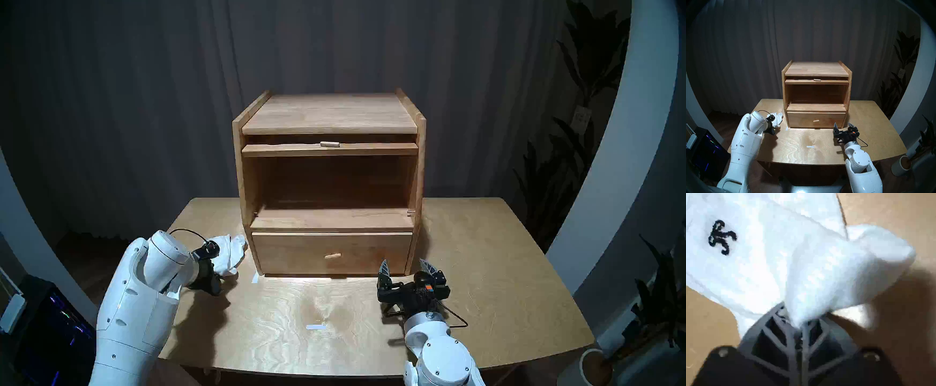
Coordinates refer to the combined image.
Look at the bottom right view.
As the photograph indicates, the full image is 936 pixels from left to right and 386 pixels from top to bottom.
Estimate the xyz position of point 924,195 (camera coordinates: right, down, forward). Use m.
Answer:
(0.061, -0.048, 0.102)

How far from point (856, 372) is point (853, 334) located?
40 mm

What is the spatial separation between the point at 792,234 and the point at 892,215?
5.6 cm

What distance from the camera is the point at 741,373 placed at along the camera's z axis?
0.236 ft

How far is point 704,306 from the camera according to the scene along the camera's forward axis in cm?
14.7

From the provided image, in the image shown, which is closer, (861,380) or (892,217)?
(861,380)

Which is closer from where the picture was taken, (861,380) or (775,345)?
(861,380)

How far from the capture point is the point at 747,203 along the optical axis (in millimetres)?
136

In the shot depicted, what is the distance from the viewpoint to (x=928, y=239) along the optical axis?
0.331 ft

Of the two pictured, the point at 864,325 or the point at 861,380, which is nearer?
the point at 861,380

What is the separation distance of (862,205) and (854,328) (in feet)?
0.222

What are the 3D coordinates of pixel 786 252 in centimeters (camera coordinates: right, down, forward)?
(-1.4, -2.0, 12.0)

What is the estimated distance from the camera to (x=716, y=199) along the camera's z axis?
0.478 feet

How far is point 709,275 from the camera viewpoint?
14.3 centimetres

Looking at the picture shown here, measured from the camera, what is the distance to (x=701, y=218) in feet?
0.493

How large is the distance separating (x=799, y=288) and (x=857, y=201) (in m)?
0.060

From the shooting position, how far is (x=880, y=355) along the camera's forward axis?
0.267 ft
